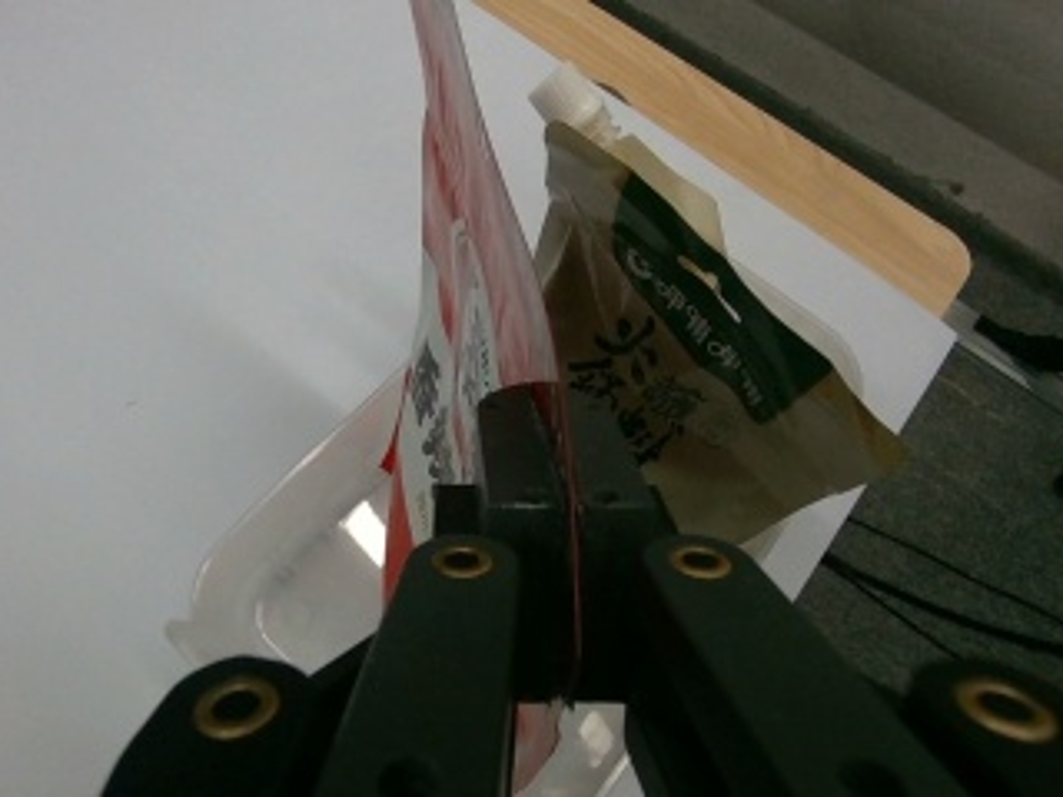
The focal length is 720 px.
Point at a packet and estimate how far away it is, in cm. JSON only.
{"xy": [752, 433], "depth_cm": 21.8}
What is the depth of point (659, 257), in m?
0.212
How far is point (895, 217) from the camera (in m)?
0.456
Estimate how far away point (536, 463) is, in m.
0.090
